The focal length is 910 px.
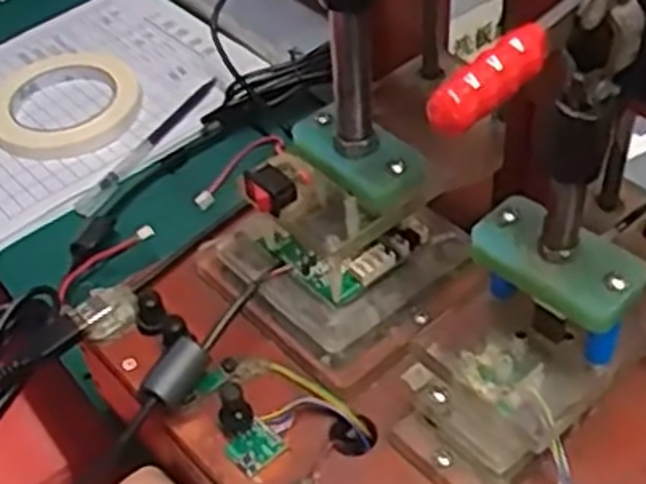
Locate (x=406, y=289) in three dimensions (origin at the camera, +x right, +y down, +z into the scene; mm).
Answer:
(38, 22, 418)

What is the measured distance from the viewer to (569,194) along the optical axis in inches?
12.17

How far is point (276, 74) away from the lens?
62.7cm

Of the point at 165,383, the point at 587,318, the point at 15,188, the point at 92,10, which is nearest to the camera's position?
the point at 587,318

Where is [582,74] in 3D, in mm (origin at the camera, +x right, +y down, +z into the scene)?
(78, -50, 275)

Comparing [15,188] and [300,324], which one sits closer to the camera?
[300,324]

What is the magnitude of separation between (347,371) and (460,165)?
0.105 metres

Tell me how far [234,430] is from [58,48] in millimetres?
431

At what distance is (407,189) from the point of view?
39.0cm

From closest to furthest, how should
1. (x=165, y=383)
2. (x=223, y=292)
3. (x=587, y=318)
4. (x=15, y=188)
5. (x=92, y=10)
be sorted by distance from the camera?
(x=587, y=318) → (x=165, y=383) → (x=223, y=292) → (x=15, y=188) → (x=92, y=10)

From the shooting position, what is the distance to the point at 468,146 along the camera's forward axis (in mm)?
413

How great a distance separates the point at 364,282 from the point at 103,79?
34.4cm

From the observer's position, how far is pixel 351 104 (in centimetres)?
37.3

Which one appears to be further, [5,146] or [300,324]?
[5,146]

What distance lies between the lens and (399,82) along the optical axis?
0.450 meters

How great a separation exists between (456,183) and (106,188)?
28.4 centimetres

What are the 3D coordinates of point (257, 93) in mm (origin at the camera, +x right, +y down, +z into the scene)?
(-45, -102, 624)

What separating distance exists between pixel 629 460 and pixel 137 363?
219 mm

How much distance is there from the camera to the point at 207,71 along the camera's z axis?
67.9 centimetres

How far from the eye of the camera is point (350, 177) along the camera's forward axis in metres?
0.390

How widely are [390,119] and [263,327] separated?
116 mm

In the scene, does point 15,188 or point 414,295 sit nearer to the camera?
point 414,295

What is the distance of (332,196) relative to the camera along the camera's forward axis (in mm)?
426
